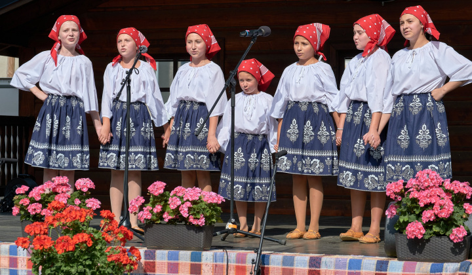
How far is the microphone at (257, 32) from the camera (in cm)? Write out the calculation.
Opposite edges: (240, 32), (271, 31)
Actual size across the view ≈ 21.6 cm
Apparent size = √((271 - 240)² + (32 - 31)²) = 31 px
Focal length ≈ 1460 px
Depth = focal length · actual size / apparent size = 1460 · 21.6 / 31 = 1017.3 cm
